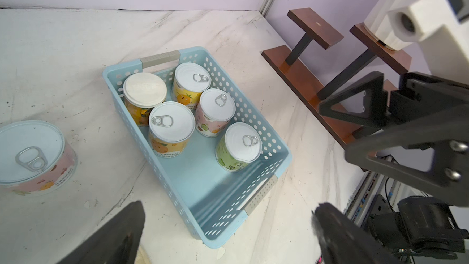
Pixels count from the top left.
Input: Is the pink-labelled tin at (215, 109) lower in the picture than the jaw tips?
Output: No.
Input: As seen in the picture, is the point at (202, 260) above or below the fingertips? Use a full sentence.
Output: The point at (202, 260) appears below the fingertips in the picture.
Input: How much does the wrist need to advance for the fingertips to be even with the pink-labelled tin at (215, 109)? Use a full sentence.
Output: In the pointing direction, the distance still to close between the jaws and the pink-labelled tin at (215, 109) is 25.1 cm.
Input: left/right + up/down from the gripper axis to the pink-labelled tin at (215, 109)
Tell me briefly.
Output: Move 3.1 cm to the left and 6.7 cm down.
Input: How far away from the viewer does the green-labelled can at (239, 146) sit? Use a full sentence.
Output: Relative to the camera, the green-labelled can at (239, 146) sits at a depth of 32.9 cm.
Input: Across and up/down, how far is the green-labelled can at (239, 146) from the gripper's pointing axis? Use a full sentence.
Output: It's 1.3 cm to the right and 11.4 cm down in the gripper's frame.
